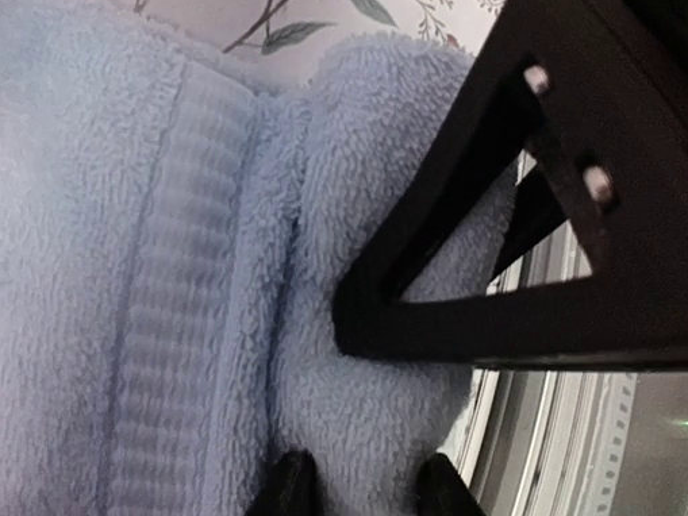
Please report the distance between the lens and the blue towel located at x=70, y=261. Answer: Approximately 3.2 inches.
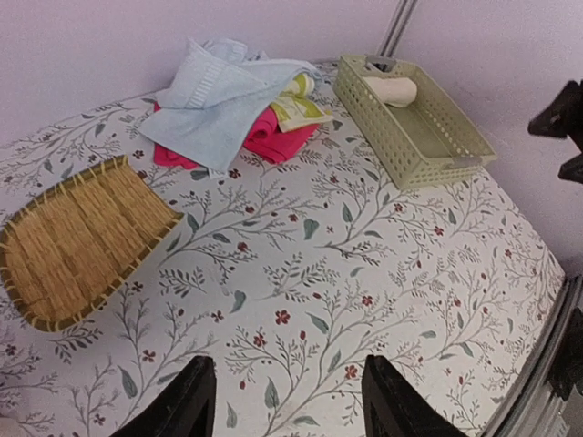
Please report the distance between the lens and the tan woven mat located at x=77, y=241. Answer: Approximately 11.8 inches.
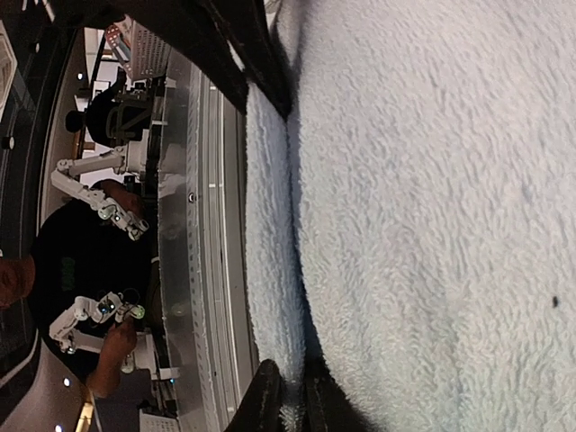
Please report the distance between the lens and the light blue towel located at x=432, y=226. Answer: Approximately 2.0 inches.
